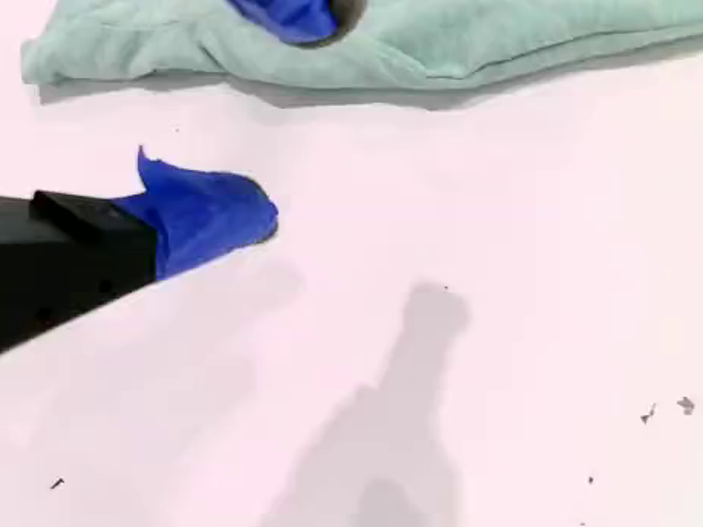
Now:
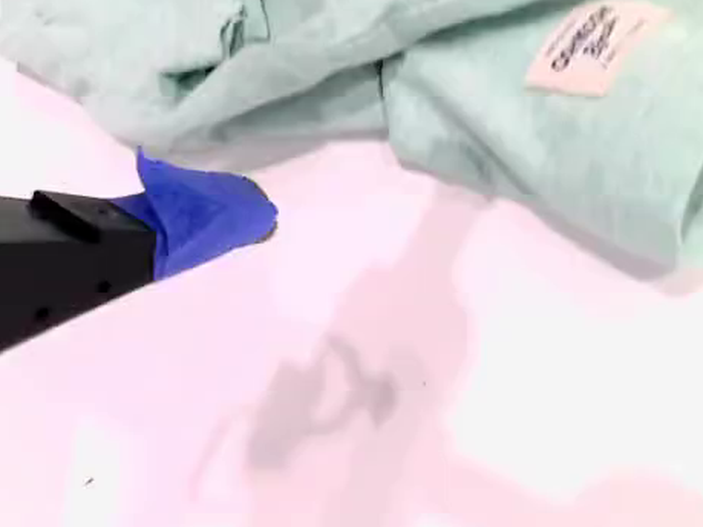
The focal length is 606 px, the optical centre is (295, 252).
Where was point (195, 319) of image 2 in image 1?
[196, 293]
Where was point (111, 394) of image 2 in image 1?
[86, 392]
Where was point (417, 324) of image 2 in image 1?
[437, 241]
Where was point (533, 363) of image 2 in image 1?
[558, 249]
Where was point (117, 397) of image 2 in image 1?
[93, 394]
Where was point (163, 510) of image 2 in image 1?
[136, 507]
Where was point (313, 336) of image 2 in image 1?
[327, 278]
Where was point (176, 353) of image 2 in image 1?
[171, 331]
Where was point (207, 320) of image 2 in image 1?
[210, 291]
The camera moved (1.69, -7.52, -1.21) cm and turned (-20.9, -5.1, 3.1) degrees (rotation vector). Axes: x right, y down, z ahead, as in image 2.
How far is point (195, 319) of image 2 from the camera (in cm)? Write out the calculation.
In image 1: (196, 293)
Lens distortion: small
Without the rotation = (196, 293) rotated by (20.9, 5.1, -3.1) degrees = (245, 71)
Disparity in y = 71 - 319 = -248 px
Pixels from centre = 71 - 252 = -181 px
Depth = (focal length · move down - pixels from centre · move ahead) / disparity = (606 · (-7.52) - (-181) · (-1.21)) / (-248) = (-4557.12 - 219.01) / (-248) = -4776.13 / (-248) = 19.3 cm
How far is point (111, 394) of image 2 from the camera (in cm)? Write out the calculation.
In image 1: (86, 392)
Lens distortion: small
Without the rotation = (86, 392) rotated by (20.9, 5.1, -3.1) degrees = (150, 176)
Disparity in y = 176 - 394 = -218 px
Pixels from centre = 176 - 252 = -76 px
Depth = (focal length · move down - pixels from centre · move ahead) / disparity = (606 · (-7.52) - (-76) · (-1.21)) / (-218) = (-4557.12 - 91.96) / (-218) = -4649.08 / (-218) = 21.3 cm
